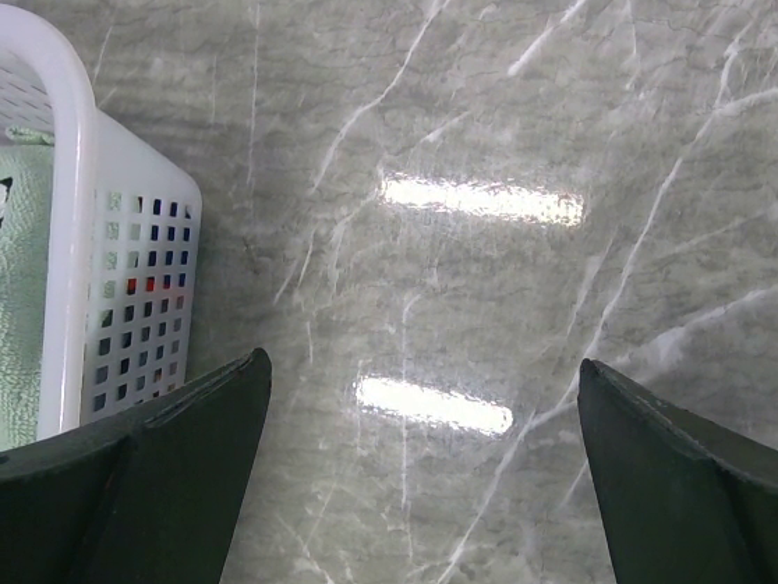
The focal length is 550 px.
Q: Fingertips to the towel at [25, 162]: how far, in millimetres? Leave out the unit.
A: 194
